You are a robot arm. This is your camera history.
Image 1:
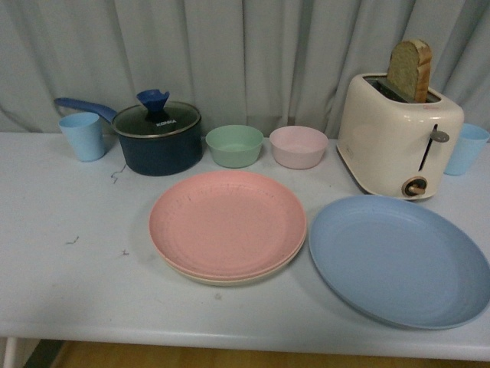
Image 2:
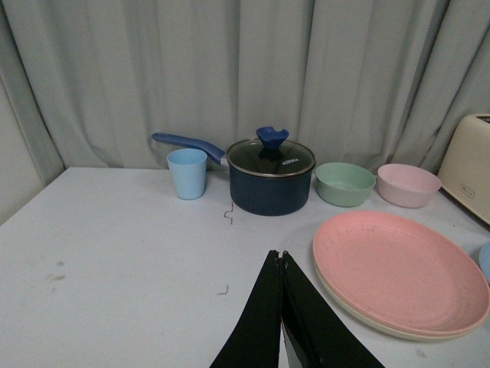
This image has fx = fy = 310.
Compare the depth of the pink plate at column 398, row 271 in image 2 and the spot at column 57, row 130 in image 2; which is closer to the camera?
The pink plate at column 398, row 271 in image 2.
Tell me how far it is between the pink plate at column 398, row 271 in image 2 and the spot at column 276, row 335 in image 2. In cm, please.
Approx. 44.9cm.
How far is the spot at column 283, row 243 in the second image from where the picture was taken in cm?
Approx. 50.6cm.
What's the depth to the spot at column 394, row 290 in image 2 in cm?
Approx. 41.4cm.
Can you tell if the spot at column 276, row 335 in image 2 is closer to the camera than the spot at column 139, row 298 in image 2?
Yes.
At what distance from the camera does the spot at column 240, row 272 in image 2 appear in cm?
Approx. 44.6cm.
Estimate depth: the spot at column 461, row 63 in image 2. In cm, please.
Approx. 55.3cm.
